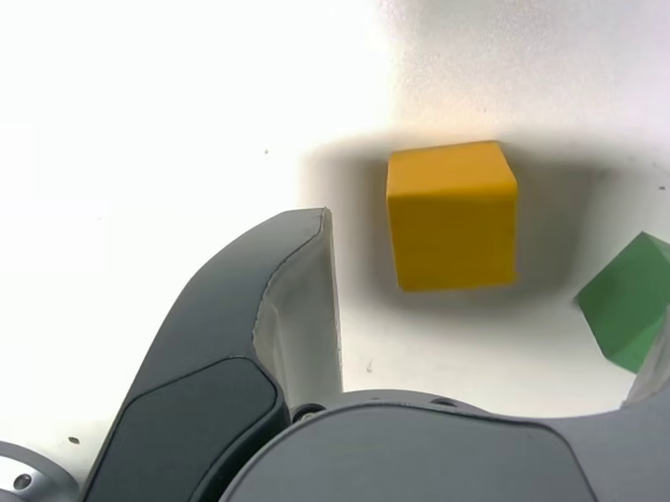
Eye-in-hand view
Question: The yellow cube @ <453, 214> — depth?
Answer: 14.6 centimetres

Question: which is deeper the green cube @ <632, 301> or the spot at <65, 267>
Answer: the spot at <65, 267>

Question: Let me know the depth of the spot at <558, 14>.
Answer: 14.6 centimetres

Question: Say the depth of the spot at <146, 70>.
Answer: 17.2 centimetres

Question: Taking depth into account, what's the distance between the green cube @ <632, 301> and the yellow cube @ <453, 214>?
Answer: 8.9 centimetres

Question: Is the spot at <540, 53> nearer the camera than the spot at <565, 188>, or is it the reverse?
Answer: the spot at <540, 53>

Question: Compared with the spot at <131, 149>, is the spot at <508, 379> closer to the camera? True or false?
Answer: false

